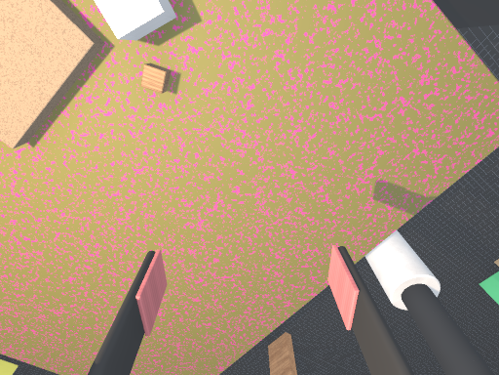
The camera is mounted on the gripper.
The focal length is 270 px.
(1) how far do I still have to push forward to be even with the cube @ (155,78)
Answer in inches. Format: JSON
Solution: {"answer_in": 9.8}
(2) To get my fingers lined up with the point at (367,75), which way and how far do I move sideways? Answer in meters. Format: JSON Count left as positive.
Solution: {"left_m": -0.156}
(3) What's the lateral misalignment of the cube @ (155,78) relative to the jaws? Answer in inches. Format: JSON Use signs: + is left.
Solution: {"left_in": 4.1}
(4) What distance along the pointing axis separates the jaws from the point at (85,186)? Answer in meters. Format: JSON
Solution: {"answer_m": 0.281}
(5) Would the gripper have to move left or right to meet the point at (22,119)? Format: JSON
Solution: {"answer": "left"}
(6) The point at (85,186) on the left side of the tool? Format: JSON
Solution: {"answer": true}
